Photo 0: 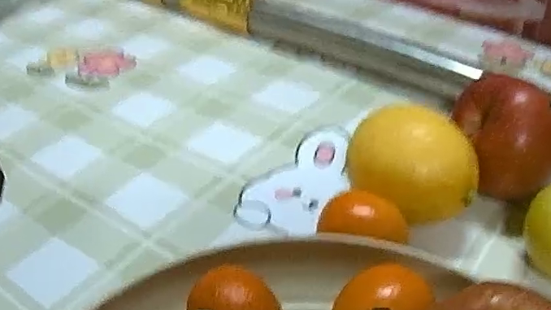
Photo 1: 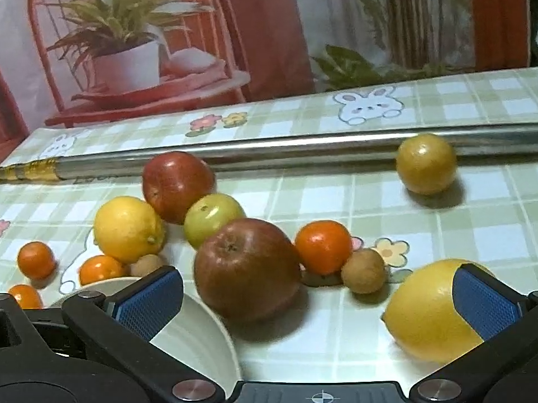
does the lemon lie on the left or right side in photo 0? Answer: Right
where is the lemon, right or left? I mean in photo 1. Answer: Right
